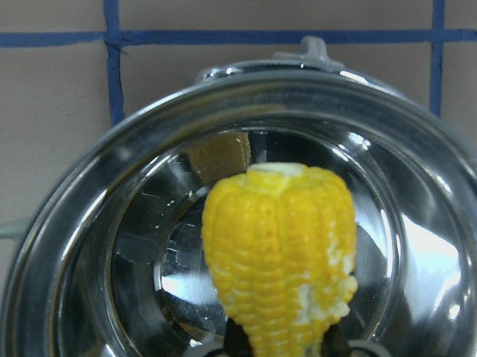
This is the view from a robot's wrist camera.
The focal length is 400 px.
The pot located at column 110, row 290 lies ahead of the gripper tips, along the gripper axis, by 0.07 metres.
The pot located at column 110, row 290 lies to the gripper's left.
In the end effector's own frame, reaching the corn located at column 278, row 232 takes a move of 0.00 metres left, 0.05 metres up and 0.03 metres back.
